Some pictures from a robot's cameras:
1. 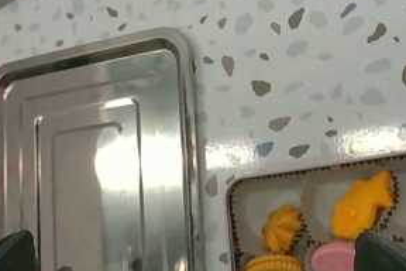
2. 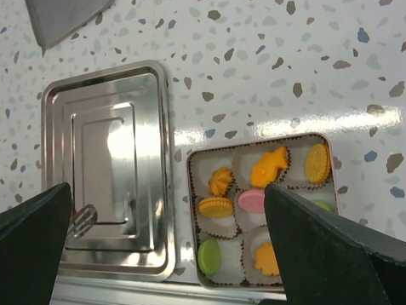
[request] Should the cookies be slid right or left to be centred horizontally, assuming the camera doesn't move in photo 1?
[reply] left
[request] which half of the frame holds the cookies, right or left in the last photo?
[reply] right
